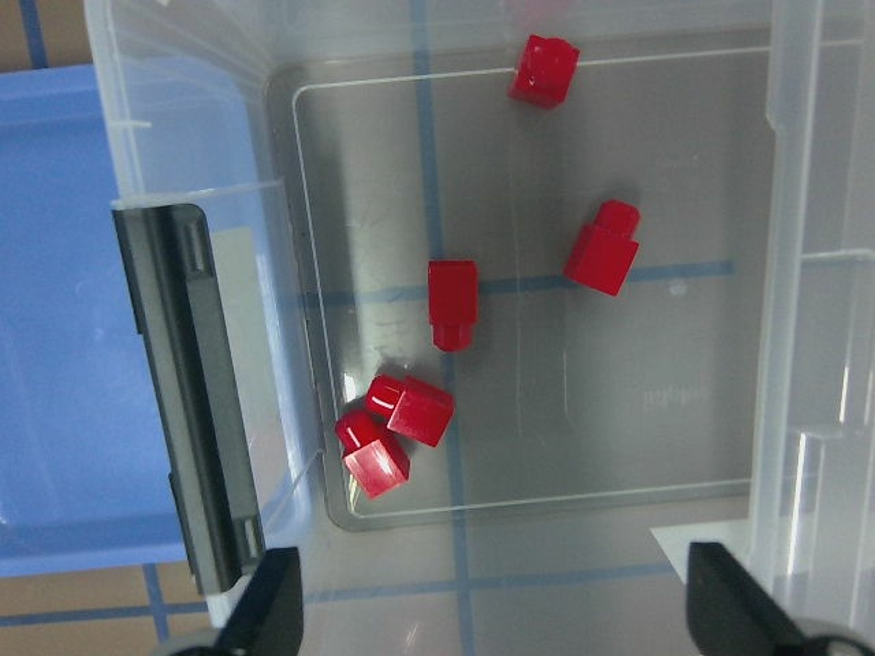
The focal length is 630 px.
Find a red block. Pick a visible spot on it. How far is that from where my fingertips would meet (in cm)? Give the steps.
Where the fingertips would meet: pixel (490, 557), depth ≈ 16.0 cm
Red block: pixel (417, 409), depth ≈ 41.1 cm
Ahead = object depth − fingertip depth = 41.1 − 16.0 = 25.1 cm
Right of the fingertips ≈ -2.8 cm
Down from the fingertips ≈ -0.6 cm
Straight-line distance = √(ahead² + right² + down²) = √(25.1² + (-2.8)² + (-0.6)²) = 25.3 cm
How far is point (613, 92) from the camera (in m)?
0.400
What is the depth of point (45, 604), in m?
0.481
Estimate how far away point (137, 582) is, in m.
0.479
